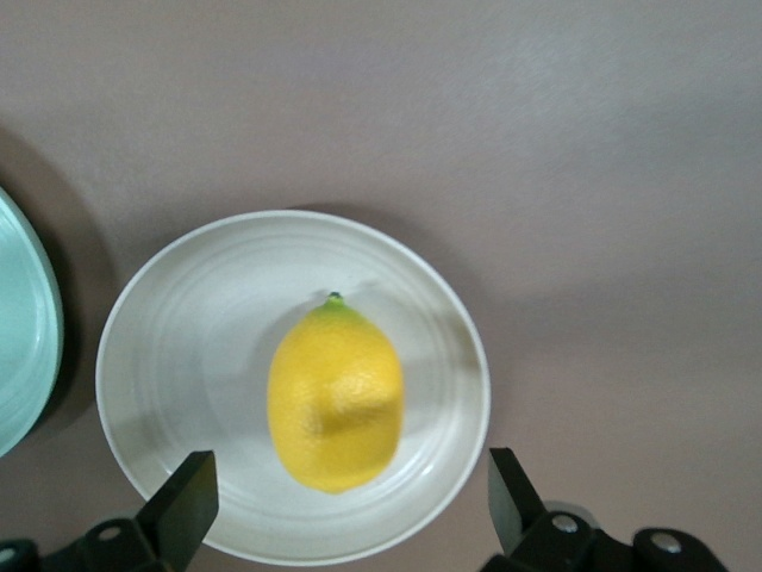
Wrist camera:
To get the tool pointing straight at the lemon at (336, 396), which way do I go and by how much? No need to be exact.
Left by 1 centimeter, up by 1 centimeter
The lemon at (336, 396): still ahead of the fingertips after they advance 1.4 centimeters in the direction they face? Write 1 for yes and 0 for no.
1
